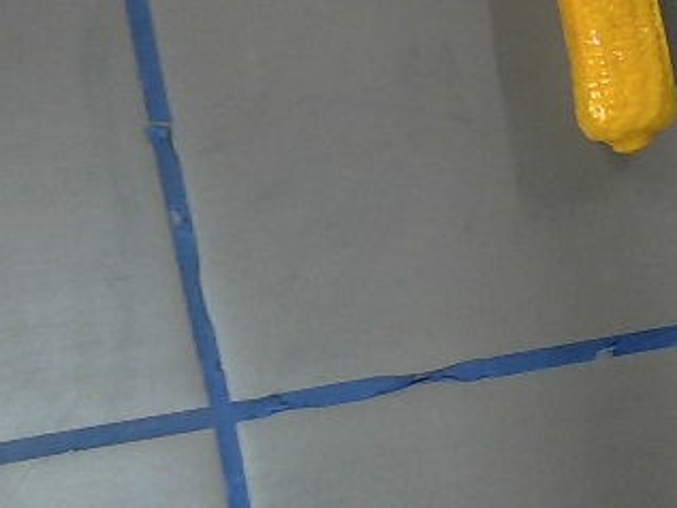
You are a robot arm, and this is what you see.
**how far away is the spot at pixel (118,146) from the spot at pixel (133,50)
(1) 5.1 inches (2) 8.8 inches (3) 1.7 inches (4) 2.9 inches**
(3)

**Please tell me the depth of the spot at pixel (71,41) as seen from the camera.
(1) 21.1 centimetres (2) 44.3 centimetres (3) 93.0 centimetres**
(2)

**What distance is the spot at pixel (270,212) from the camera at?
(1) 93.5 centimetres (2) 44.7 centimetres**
(2)

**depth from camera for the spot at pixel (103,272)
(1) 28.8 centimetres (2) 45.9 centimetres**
(2)

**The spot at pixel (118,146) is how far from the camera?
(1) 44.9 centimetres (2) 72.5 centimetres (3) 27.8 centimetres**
(1)

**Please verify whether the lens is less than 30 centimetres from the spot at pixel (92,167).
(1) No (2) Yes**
(1)

